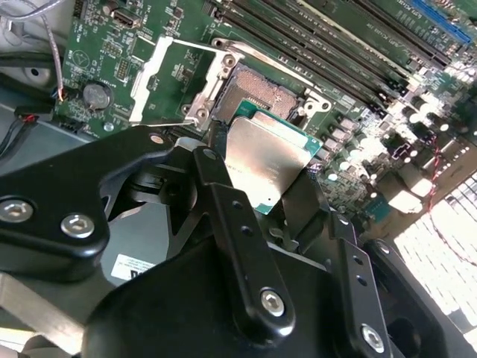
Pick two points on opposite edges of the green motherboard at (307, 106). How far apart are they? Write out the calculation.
Actual size ≈ 31.8 cm
Endpoints: (56, 106), (453, 106)
Size in pixels = 453 − 56 = 397 px
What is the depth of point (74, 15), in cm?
19.4
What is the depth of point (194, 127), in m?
0.245
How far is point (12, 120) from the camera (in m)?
0.226
